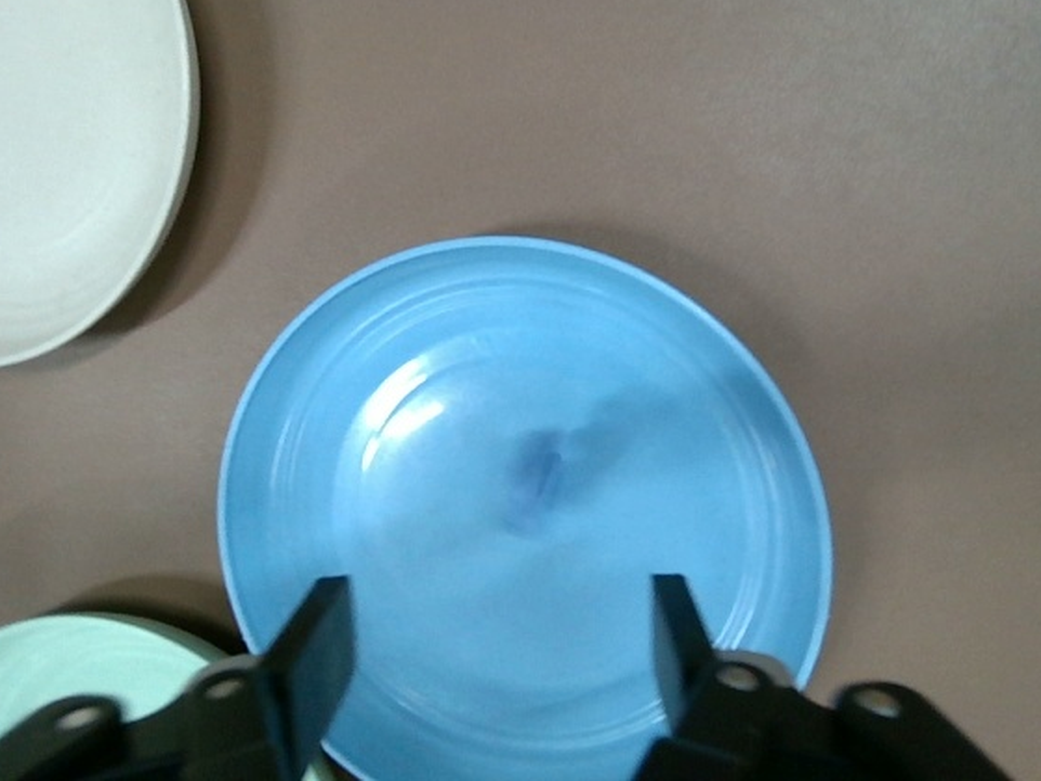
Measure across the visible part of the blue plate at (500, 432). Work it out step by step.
Real span ~ 18.1 cm
Edges: (220, 509), (826, 509)
Apparent span = 826 - 220 = 606 px
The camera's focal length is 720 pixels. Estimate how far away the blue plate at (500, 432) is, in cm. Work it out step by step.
Distance from the camera = focal length * real span / apparent span = 720 * 18.1 / 606 = 21.5 cm
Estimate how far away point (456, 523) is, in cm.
23.4
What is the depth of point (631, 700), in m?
0.23
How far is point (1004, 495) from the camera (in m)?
0.21
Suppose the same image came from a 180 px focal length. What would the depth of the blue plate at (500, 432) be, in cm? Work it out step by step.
Distance from the camera = focal length * real span / apparent span = 180 * 18.1 / 606 = 5.4 cm
